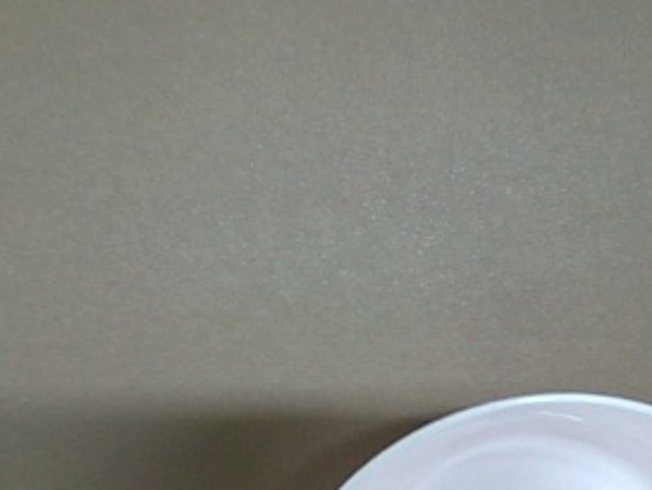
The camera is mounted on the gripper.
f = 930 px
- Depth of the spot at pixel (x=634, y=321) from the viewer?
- 22.0 centimeters
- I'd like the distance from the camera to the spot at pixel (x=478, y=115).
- 22.4 centimeters
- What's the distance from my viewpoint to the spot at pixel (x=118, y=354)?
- 21.9 centimeters
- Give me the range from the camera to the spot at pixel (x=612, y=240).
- 22.1 centimeters
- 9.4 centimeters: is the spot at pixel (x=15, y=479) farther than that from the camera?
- yes
